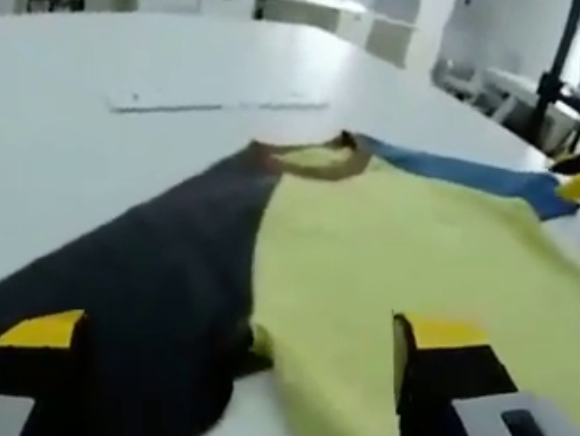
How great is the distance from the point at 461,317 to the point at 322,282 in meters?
0.105

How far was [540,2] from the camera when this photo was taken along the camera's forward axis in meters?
3.305

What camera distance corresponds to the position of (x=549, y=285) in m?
0.288

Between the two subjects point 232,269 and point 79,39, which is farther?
point 79,39

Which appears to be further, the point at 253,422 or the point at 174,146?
the point at 174,146

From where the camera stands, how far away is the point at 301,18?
2979mm

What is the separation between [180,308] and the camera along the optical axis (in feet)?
0.625

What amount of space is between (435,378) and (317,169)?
0.271 meters

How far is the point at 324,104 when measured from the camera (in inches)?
19.82

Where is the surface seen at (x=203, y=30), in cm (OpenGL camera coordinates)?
(-18.2, 40.2, -71.8)

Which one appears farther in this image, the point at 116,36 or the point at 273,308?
the point at 116,36

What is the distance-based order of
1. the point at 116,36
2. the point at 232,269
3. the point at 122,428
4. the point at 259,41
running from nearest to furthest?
the point at 122,428
the point at 232,269
the point at 116,36
the point at 259,41

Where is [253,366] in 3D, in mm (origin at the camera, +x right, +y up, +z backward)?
(-16, -75, -177)

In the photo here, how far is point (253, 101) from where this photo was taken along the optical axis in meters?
0.450

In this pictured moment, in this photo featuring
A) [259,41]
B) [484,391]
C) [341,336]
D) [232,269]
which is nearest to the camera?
[484,391]

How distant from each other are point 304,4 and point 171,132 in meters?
3.124

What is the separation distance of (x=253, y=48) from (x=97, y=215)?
0.571m

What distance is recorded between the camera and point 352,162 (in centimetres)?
36.4

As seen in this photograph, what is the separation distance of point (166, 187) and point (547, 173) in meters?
0.588

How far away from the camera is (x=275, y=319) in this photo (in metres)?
0.191

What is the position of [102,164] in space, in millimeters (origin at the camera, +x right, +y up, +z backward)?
(-150, 40, -271)

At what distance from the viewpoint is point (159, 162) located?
29.4cm

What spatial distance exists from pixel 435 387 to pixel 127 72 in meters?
0.492
